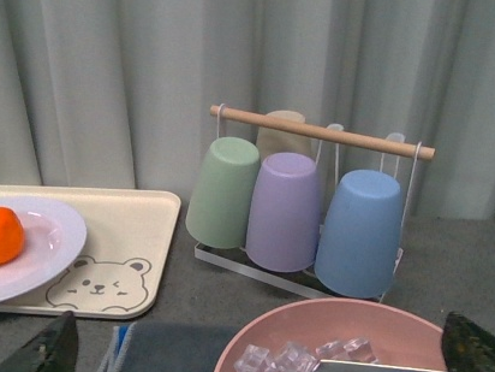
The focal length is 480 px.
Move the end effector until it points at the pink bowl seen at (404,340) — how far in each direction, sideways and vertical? right: 0.144 m and down: 0.203 m
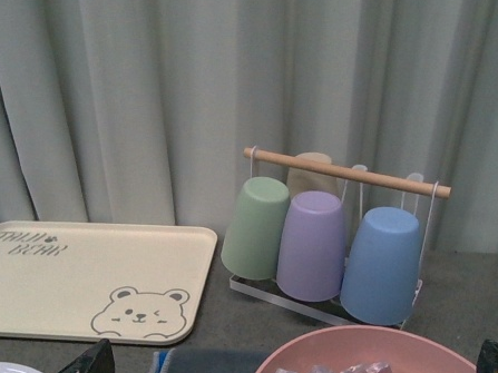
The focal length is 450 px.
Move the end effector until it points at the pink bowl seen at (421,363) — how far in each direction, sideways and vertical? right: 0.138 m and down: 0.202 m
